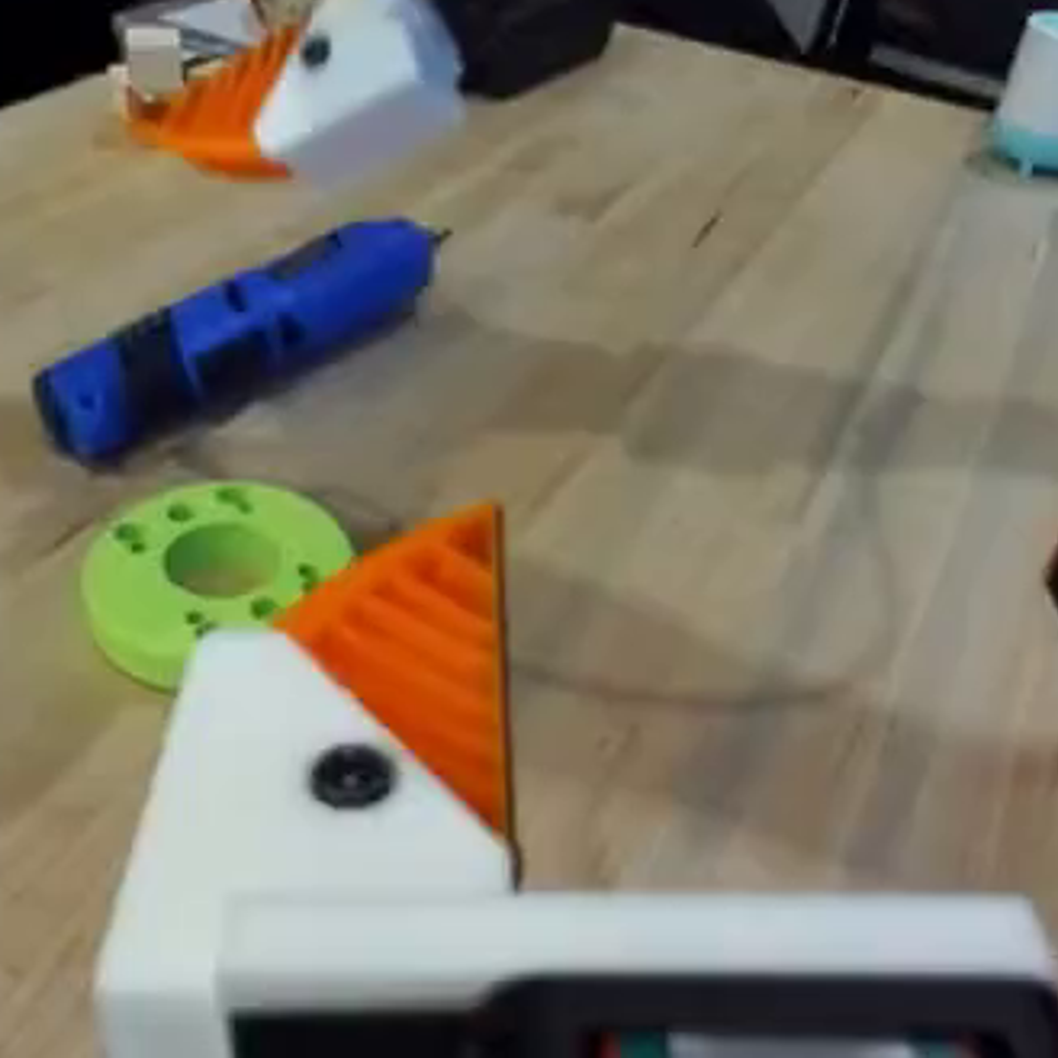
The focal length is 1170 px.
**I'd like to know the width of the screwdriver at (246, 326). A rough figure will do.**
Maybe 5 centimetres.

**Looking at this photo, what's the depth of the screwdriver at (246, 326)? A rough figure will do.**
Its depth is about 47 centimetres.

